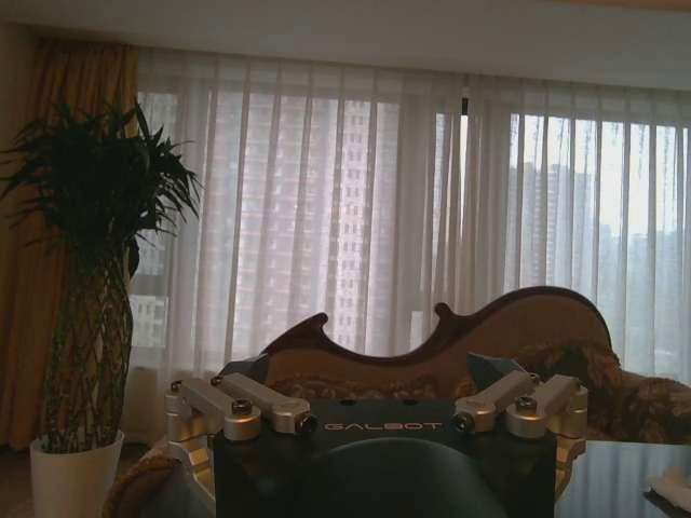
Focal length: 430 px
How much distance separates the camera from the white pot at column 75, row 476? 1.62 metres
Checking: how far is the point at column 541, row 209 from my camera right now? 2.66 metres
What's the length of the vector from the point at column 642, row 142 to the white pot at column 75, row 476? 3.52 metres
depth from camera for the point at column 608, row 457 0.63 metres
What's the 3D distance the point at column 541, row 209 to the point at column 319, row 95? 1.55 metres
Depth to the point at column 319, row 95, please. 2.60 metres
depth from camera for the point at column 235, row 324 2.50 metres
